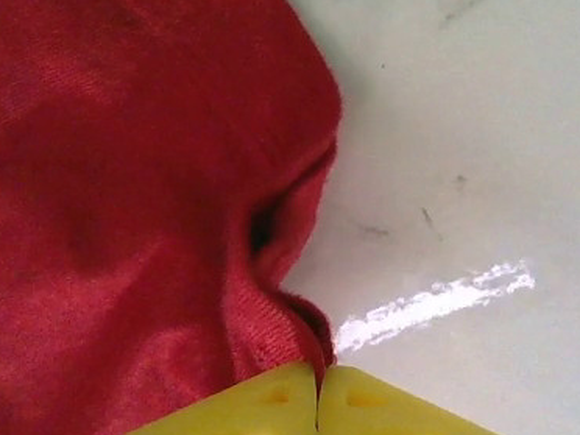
The camera's distance to pixel (89, 150) comes out to 126 millimeters.
The distance from the camera to pixel (346, 142) minus the distance to pixel (326, 412) comes out to 39 millimeters.
A straight line from pixel (89, 150) to pixel (576, 371) would be 107 millimeters long.
Pixel (183, 153) is at a depth of 122 millimeters.
Measured from the camera, pixel (262, 247) is 121 millimeters away.
